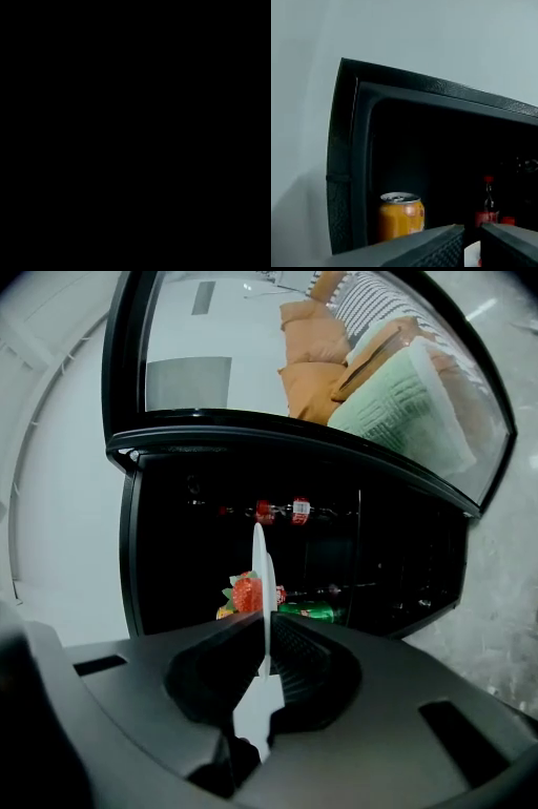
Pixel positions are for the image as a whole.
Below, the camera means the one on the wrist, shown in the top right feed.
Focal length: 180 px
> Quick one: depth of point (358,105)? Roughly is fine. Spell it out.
seven inches
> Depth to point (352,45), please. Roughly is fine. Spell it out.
twenty-six inches
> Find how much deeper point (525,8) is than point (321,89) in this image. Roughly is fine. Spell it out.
ten inches
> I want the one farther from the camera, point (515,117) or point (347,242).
point (515,117)
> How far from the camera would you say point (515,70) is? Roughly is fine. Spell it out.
thirty-three inches
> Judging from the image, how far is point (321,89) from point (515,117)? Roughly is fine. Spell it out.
twenty-four inches
